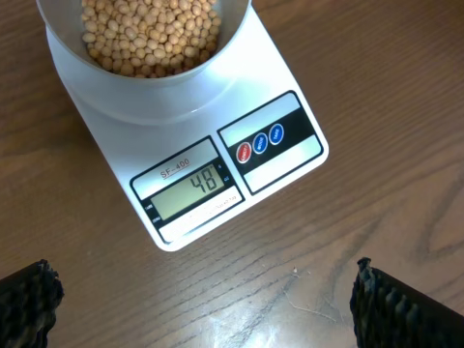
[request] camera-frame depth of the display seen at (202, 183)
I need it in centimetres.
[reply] 23.0
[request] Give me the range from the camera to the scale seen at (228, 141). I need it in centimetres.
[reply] 23.2
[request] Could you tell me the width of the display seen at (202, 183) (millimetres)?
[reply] 18
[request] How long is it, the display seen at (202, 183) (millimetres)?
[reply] 50
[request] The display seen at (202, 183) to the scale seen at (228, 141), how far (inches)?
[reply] 1.4
